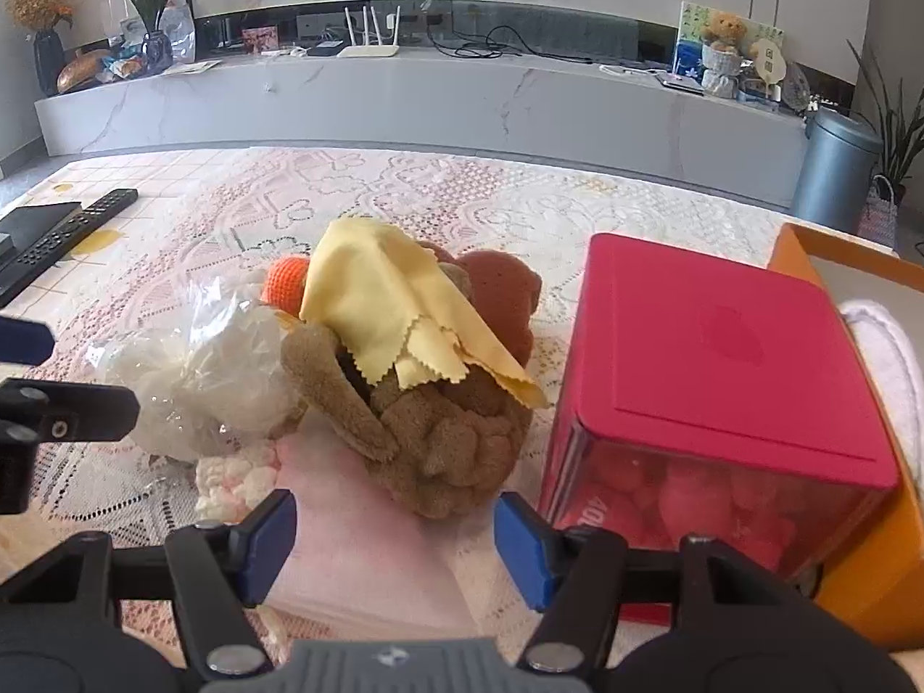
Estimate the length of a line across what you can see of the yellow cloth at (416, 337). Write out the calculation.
Actual size ≈ 5.8 cm
Endpoints: (372, 384), (460, 292)
Size in pixels = √((460 − 372)² + (384 − 292)²) = 127 px
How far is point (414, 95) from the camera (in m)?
1.566
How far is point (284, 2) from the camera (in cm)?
164.6
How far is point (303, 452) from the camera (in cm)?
23.5
